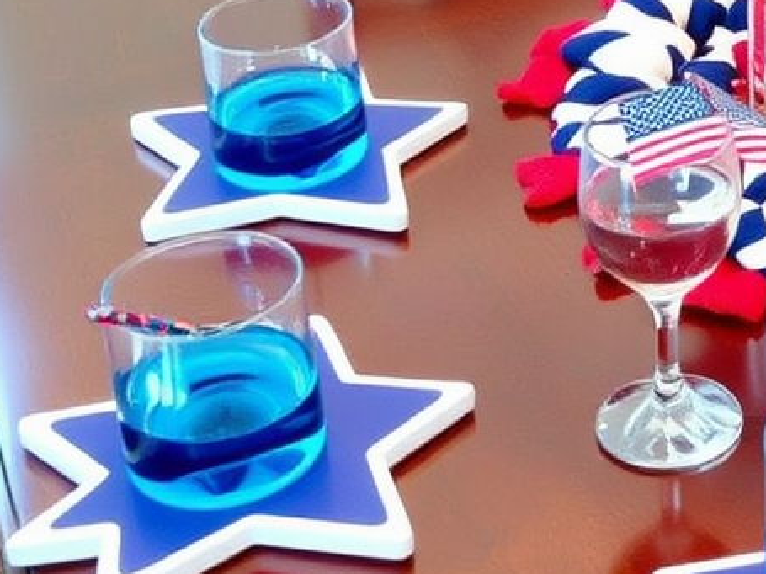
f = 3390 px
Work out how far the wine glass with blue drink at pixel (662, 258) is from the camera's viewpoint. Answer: About 57.1 in
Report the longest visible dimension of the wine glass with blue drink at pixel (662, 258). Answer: About 6.5 in
